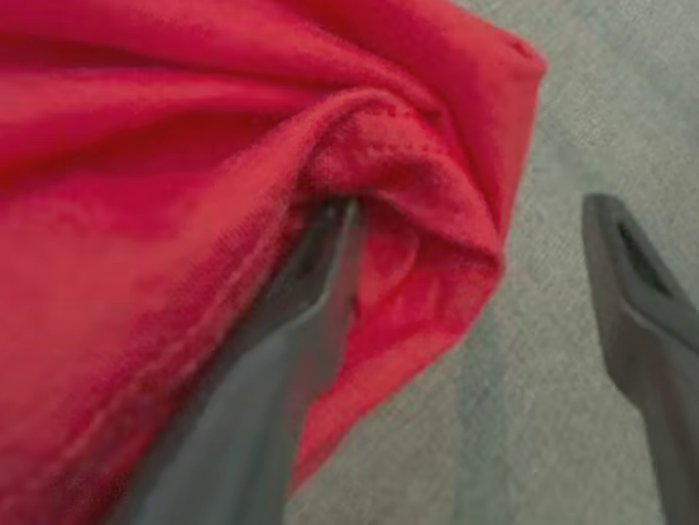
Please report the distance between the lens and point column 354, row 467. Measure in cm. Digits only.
11.3
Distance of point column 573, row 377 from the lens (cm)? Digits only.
13.4
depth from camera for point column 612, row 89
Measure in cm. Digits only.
16.2
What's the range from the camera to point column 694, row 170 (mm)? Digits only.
167
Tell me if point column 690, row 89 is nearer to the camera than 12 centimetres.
Nope
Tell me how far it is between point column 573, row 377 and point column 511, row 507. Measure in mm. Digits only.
31
